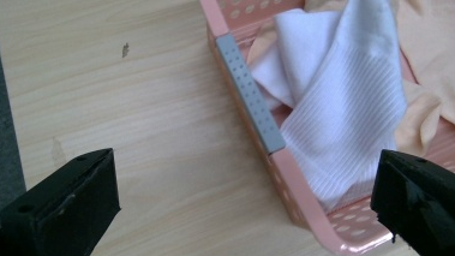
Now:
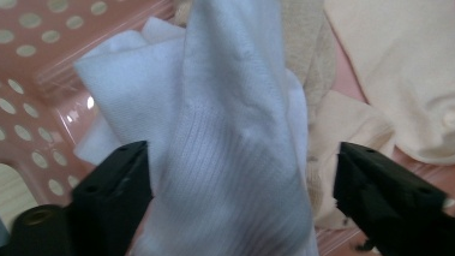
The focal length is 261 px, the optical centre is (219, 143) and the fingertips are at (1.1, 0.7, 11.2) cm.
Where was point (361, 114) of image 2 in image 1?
[417, 90]
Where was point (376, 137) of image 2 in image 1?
[428, 107]
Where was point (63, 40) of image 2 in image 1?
[253, 13]
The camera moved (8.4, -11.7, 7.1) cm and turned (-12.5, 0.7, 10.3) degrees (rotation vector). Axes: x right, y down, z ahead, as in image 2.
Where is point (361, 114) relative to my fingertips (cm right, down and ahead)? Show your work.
Match in image 1: (417, 90)
Lens distortion: small
Corrected for the turn = (417, 90) rotated by (12.5, -0.7, -10.3) degrees = (410, -10)
Shift in y = -10 - 114 = -124 px
Pixels from centre = -10 - 143 = -153 px
Depth = (focal length * move down - pixels from centre * move ahead) / shift = (261 * (-11.7) - (-153) * 7.1) / (-124) = (-3053.7 - (-1086.3)) / (-124) = -1967.4 / (-124) = 15.9 cm
Right of the camera = (x - centre x) * depth / focal length = (361 - 219) * 15.9 / 261 = 8.7 cm
Down from the camera = (y - centre y) * depth / focal length = (114 - 143) * 15.9 / 261 = -1.8 cm
Offset = (right, down, depth) - fingertips = (8.7, -1.8, 15.9) - (1.1, 0.7, 11.2) = (7.6, -2.5, 4.7) cm
Between the fingers? no
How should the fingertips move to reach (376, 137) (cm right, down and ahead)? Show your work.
Match in image 1: (428, 107)
Lens distortion: small
Corrected for the turn = (428, 107) rotated by (12.5, -0.7, -10.3) degrees = (422, 7)
Shift in y = 7 - 137 = -130 px
Pixels from centre = 7 - 143 = -136 px
Depth = (focal length * move down - pixels from centre * move ahead) / shift = (261 * (-11.7) - (-136) * 7.1) / (-130) = (-3053.7 - (-965.6)) / (-130) = -2088.1 / (-130) = 16.1 cm
Right of the camera = (x - centre x) * depth / focal length = (376 - 219) * 16.1 / 261 = 9.7 cm
Down from the camera = (y - centre y) * depth / focal length = (137 - 143) * 16.1 / 261 = -0.4 cm
Offset = (right, down, depth) - fingertips = (9.7, -0.4, 16.1) - (1.1, 0.7, 11.2) = (8.6, -1.1, 4.9) cm
Between the fingers? no
